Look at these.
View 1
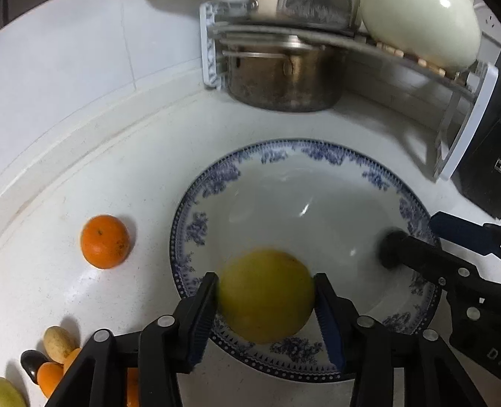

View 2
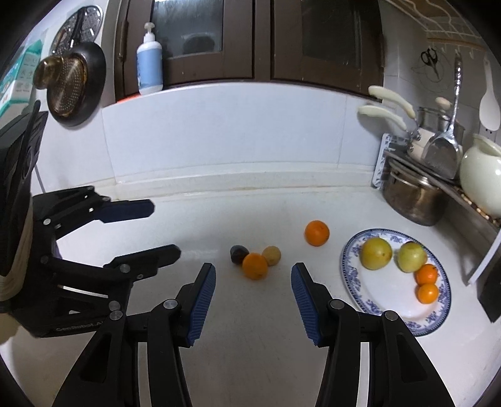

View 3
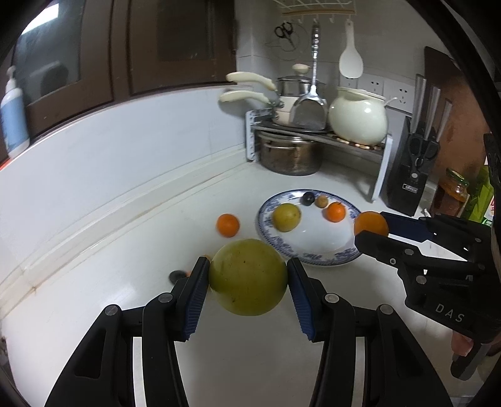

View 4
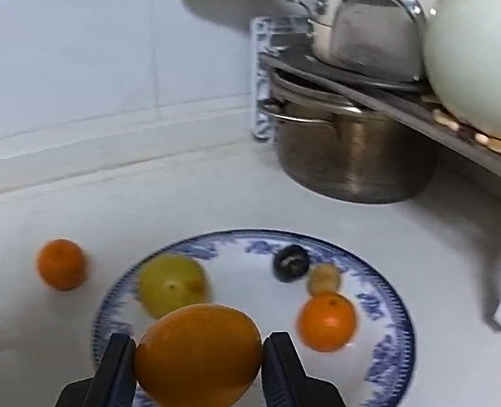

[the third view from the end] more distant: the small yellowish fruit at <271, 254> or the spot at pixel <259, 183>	the spot at pixel <259, 183>
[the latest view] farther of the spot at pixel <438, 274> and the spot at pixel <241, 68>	the spot at pixel <241, 68>
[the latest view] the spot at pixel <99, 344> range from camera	261 mm
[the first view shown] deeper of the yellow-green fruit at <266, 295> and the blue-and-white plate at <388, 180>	the blue-and-white plate
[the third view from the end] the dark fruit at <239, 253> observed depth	252 mm
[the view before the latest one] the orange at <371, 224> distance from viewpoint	131 mm
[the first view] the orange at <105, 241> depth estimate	134 mm
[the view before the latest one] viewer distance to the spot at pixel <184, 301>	72 mm
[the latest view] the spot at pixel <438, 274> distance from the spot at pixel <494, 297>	56 mm
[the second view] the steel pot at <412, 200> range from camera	330 mm
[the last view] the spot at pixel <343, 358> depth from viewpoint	271 mm
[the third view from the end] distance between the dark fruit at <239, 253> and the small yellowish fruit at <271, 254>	43 mm
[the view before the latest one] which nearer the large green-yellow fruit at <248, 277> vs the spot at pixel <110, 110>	the large green-yellow fruit at <248, 277>
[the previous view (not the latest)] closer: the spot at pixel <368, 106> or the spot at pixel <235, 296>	the spot at pixel <235, 296>
